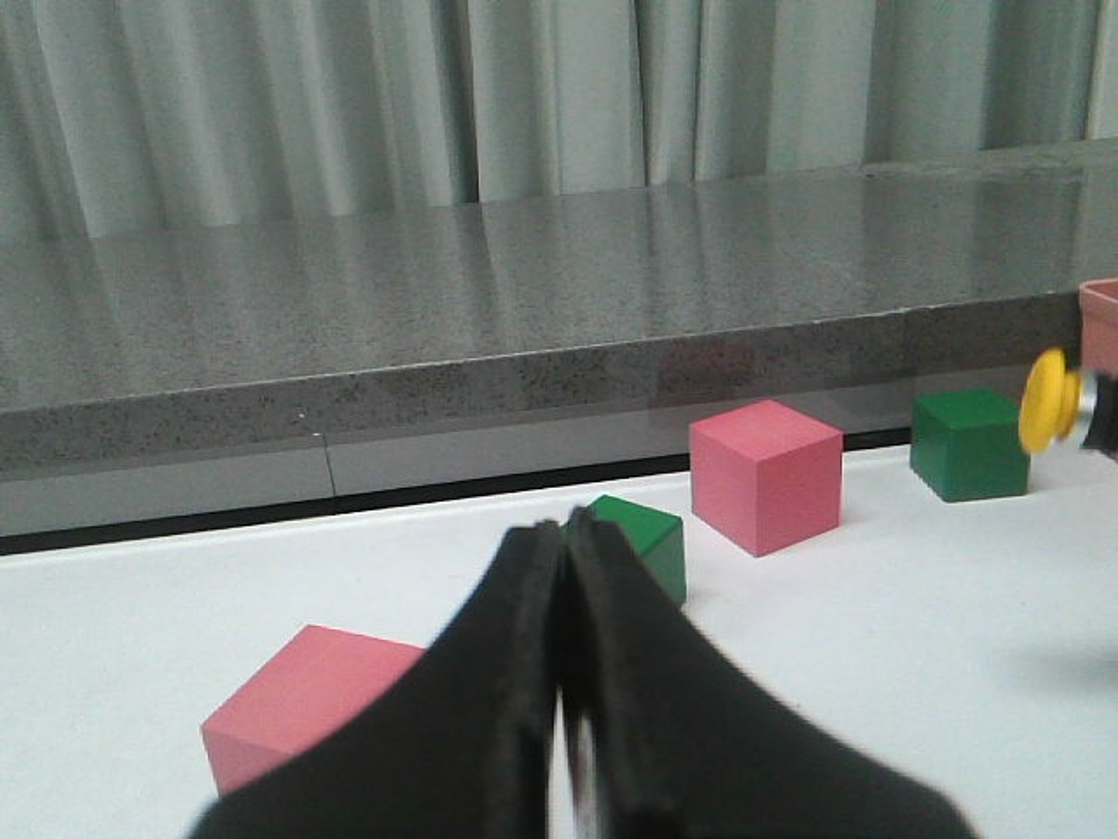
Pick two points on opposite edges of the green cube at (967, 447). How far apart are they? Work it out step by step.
True span ≈ 6.6 cm
Edge pixels: (962, 390), (973, 498)
Apparent span = √((973 - 962)² + (498 - 390)²) = 109 px
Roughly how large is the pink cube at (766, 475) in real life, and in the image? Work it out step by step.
True span ≈ 9.2 cm
Edge pixels: (766, 401), (766, 553)
Apparent span = 553 - 401 = 152 px
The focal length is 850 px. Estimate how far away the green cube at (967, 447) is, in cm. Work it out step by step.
Distance from the camera = focal length · true span / apparent span = 850 · 6.6 / 109 = 51.5 cm
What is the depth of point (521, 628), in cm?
8.8
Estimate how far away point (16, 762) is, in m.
0.375
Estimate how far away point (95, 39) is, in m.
1.034
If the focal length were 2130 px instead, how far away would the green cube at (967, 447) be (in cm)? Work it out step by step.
Distance from the camera = focal length · true span / apparent span = 2130 · 6.6 / 109 = 129.0 cm
